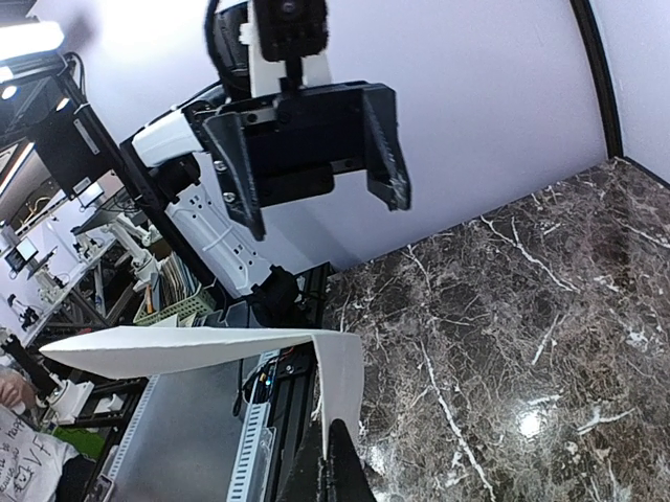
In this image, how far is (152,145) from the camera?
0.427 metres

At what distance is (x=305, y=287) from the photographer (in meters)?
0.786

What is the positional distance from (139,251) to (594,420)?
4.777 ft

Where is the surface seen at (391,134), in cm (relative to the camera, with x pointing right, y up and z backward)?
(3.4, 6.1, -17.9)

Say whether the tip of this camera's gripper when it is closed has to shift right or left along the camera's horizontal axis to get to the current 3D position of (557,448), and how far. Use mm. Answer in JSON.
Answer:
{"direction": "right", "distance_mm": 243}

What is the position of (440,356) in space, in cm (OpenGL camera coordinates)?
(16.0, -14.5, -46.9)

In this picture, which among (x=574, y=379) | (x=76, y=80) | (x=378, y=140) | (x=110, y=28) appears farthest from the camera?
(x=76, y=80)

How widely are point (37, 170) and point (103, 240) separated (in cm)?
174.6

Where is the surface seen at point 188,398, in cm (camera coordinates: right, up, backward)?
(-28.2, -30.5, -66.6)

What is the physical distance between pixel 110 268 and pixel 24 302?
1.044 meters

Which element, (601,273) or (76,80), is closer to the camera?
(601,273)

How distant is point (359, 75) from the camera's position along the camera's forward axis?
592 mm

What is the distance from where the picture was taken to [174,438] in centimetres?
58.5

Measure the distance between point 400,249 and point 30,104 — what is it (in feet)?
2.927

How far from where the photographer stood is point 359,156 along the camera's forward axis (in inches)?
8.98

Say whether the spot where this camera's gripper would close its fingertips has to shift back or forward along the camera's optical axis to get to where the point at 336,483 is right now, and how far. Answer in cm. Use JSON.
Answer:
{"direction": "back", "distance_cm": 3.0}

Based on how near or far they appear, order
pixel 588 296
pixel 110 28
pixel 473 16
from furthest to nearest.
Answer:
pixel 110 28, pixel 473 16, pixel 588 296

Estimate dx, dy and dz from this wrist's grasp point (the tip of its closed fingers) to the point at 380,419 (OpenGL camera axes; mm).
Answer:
(73, -170, -341)

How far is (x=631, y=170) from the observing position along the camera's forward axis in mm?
509

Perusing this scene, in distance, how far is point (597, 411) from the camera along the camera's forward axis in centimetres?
28.4

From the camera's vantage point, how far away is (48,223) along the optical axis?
119.15 inches

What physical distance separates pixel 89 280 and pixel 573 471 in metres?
4.050

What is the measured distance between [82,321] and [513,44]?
3.880 metres

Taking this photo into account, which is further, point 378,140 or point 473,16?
point 473,16

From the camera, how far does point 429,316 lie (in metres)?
0.540

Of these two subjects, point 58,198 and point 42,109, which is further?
point 58,198

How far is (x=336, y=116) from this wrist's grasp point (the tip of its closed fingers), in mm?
173
